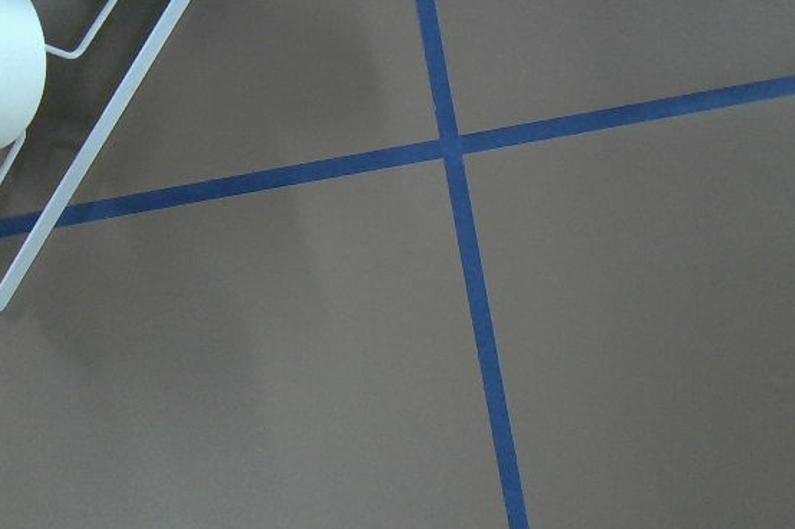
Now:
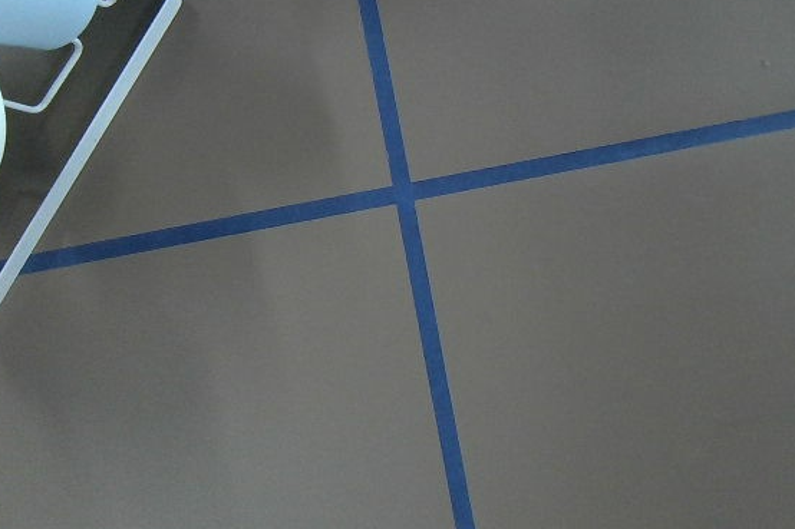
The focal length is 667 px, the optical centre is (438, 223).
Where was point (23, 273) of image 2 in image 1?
[58, 225]
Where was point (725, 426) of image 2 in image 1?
[784, 393]
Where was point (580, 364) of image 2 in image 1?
[633, 327]
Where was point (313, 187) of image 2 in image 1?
[357, 139]
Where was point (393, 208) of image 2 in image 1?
[440, 162]
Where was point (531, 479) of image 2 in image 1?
[581, 445]
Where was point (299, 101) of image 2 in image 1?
[343, 49]
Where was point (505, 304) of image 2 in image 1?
[556, 263]
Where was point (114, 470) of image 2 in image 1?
[151, 429]
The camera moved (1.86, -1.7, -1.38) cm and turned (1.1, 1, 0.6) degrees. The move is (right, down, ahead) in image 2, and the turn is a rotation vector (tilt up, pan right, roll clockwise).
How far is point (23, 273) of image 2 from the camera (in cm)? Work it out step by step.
Same point in image 1: (58, 225)
Lens distortion: small
Corrected for the turn = (58, 225) rotated by (-1.1, -1, -0.6) degrees = (42, 242)
Parallax in y = 242 − 273 = -31 px
Pixels from centre = 242 − 223 = 19 px
Depth = (focal length × move down − pixels from centre × move ahead) / parallax = (667 × (-1.7) − 19 × (-1.38)) / (-31) = (-1133.9 − (-26.22)) / (-31) = -1107.68 / (-31) = 35.7 cm
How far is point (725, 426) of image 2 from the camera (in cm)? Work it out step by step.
Same point in image 1: (784, 393)
Lens distortion: small
Corrected for the turn = (784, 393) rotated by (-1.1, -1, -0.6) degrees = (773, 402)
Parallax in x = 773 − 725 = 48 px
Pixels from centre = 773 − 438 = 335 px
Depth = (focal length × move right − pixels from centre × move ahead) / parallax = (667 × 1.86 − 335 × (-1.38)) / 48 = (1240.62 − (-462.3)) / 48 = 1702.92 / 48 = 35.5 cm
